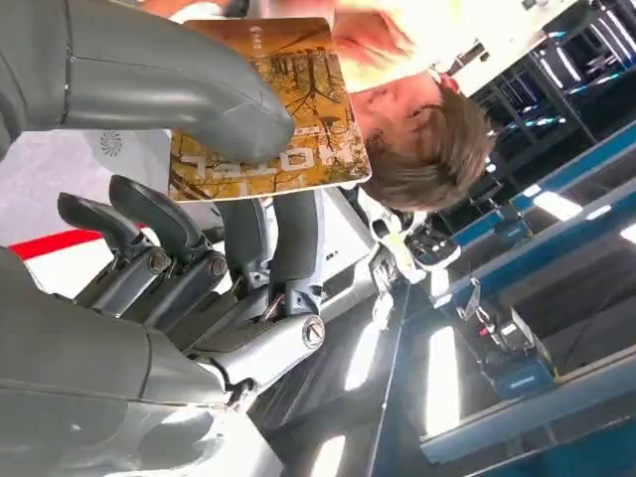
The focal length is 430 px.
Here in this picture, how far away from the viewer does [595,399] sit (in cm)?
201.4

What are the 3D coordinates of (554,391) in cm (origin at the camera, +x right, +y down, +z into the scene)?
(109.2, 71.1, 206.7)

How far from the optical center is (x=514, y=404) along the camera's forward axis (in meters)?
2.156

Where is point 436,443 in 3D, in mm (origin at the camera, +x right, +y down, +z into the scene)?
(635, 1108, 2352)

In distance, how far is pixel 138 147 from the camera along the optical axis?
1.385 meters

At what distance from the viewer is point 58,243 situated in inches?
39.64

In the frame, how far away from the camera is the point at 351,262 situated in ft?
22.252

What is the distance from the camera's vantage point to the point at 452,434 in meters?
2.305

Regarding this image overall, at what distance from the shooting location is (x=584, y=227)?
3.548 m

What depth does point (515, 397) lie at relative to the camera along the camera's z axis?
2086 mm

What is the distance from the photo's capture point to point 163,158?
138.8 cm
